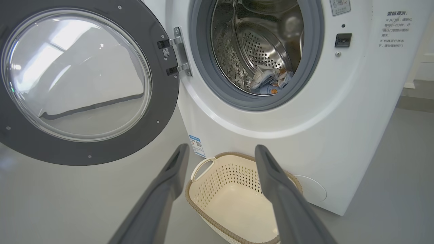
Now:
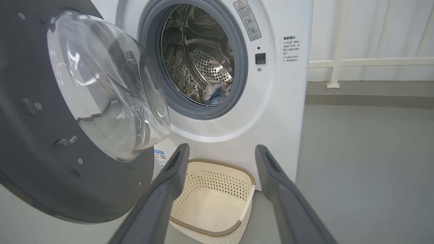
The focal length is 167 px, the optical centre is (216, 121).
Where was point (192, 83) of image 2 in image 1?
[238, 68]
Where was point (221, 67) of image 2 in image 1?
[273, 51]
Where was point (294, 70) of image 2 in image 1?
[395, 60]
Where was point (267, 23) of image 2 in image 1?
out of view
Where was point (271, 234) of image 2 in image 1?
out of view
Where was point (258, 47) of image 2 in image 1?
[343, 25]
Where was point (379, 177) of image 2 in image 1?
out of view
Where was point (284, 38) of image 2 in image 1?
[388, 13]
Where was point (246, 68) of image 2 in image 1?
[319, 52]
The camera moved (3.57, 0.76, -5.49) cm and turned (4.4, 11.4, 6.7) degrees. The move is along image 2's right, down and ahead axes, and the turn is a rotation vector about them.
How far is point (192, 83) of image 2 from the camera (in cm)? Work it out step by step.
In image 1: (238, 68)
Lens distortion: small
Without the rotation = (238, 68) rotated by (-4.4, -11.4, -6.7) degrees = (199, 82)
Disparity in x = 199 - 192 = 7 px, too small to triangulate
Depth by eye: about 67.9 cm
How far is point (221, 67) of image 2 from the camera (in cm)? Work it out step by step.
In image 1: (273, 51)
Lens distortion: small
Without the rotation = (273, 51) rotated by (-4.4, -11.4, -6.7) degrees = (230, 64)
Disparity in x = 230 - 221 = 9 px, too small to triangulate
Depth by eye: about 73.8 cm
